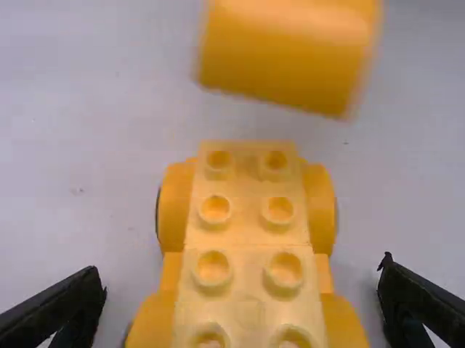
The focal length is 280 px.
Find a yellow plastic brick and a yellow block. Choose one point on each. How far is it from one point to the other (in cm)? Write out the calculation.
Yellow plastic brick: at (251, 296), depth ≈ 6.2 cm
Yellow block: at (299, 54), depth ≈ 5.8 cm
Difference across the image ≈ 5.3 cm
Depth difference = 6.2 - 5.8 = 0.4 cm
Distance = √(difference across the image² + depth difference²) = √(5.3² + 0.4²) = 5.3 cm
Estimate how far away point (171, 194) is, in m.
0.089
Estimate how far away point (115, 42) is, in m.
0.219
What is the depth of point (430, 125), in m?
0.159
